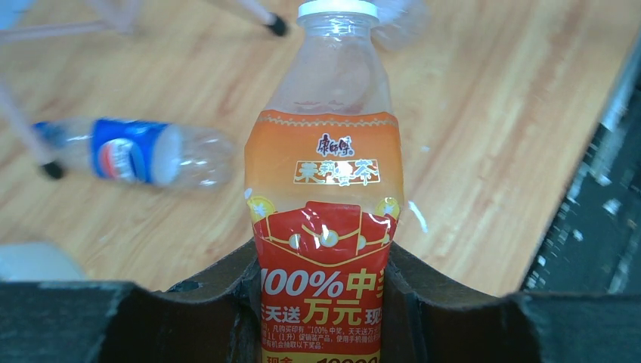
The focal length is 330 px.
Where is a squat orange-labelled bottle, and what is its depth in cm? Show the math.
Location: (323, 164)
Opposite edges: (245, 181), (402, 181)
Size in the image = 402 - 245 = 157 px
True size: about 4.5 cm
Depth = focal length * true size / size in the image = 330 * 4.5 / 157 = 9.5 cm
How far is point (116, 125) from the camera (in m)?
0.332
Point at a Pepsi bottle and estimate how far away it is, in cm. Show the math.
Location: (134, 151)
Opposite edges: (128, 183), (135, 120)
Size in the image = sqrt((135 - 128)^2 + (183 - 120)^2) = 63 px
True size: about 6.6 cm
Depth = focal length * true size / size in the image = 330 * 6.6 / 63 = 34.6 cm
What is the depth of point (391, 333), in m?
0.083
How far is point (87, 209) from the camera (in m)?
0.369
